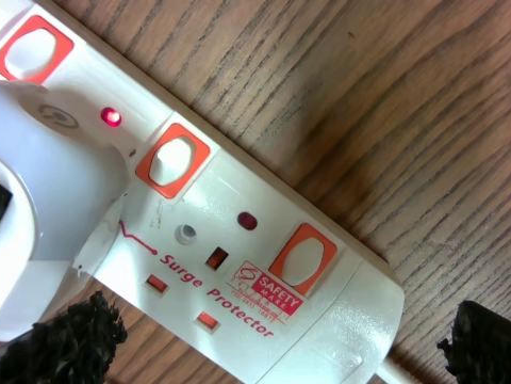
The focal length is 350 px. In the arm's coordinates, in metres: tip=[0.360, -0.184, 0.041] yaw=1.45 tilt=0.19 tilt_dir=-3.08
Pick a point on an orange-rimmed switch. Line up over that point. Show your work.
Orange-rimmed switch: pixel (303, 259)
Going straight down, the gripper lands at: (290, 276)
Gap right in the image ≈ 0.005 m
Gap up in the image ≈ 0.006 m
Image right, in the arm's axes = (cos(yaw), sin(yaw)) = (cos(1.45), sin(1.45)) = (0.121, 0.993)
Image up, in the arm's axes = (-sin(yaw), cos(yaw)) = (-0.993, 0.121)
Move = gap right × image right + gap up × image up = 0.005 × (0.121, 0.993) + 0.006 × (-0.993, 0.121) = (-0.005, 0.006) m
Target = tip + move = (0.360, -0.184) + (-0.005, 0.006) = (0.355, -0.178) m
Length of the move = √((-0.005)² + 0.006²) = 0.008 m
Lined up already (within 0.02 m)? 0.008 < 0.02, so yes
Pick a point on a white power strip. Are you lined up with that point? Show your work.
White power strip: pixel (232, 261)
Going straight down, the gripper lands at: (290, 276)
Gap right in the image ≈ -0.019 m
Gap up in the image ≈ 0.005 m
Image right, in the arm's axes = (cos(yaw), sin(yaw)) = (cos(1.45), sin(1.45)) = (0.121, 0.993)
Image up, in the arm's axes = (-sin(yaw), cos(yaw)) = (-0.993, 0.121)
Move = gap right × image right + gap up × image up = -0.019 × (0.121, 0.993) + 0.005 × (-0.993, 0.121) = (-0.007, -0.018) m
Target = tip + move = (0.360, -0.184) + (-0.007, -0.018) = (0.353, -0.202) m
Length of the move = √((-0.007)² + (-0.018)²) = 0.019 m
Lined up (within 0.02 m)? 0.019 < 0.02, so yes
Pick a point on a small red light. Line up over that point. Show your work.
Small red light: pixel (112, 117)
Going straight down, the gripper lands at: (290, 276)
Gap right in the image ≈ -0.057 m
Gap up in the image ≈ 0.053 m
Image right, in the arm's axes = (cos(yaw), sin(yaw)) = (cos(1.45), sin(1.45)) = (0.121, 0.993)
Image up, in the arm's axes = (-sin(yaw), cos(yaw)) = (-0.993, 0.121)
Move = gap right × image right + gap up × image up = -0.057 × (0.121, 0.993) + 0.053 × (-0.993, 0.121) = (-0.060, -0.050) m
Target = tip + move = (0.360, -0.184) + (-0.060, -0.050) = (0.300, -0.234) m
Length of the move = √((-0.060)² + (-0.050)²) = 0.078 m
Lined up already (within 0.02 m)? 0.078 ≥ 0.02, so no
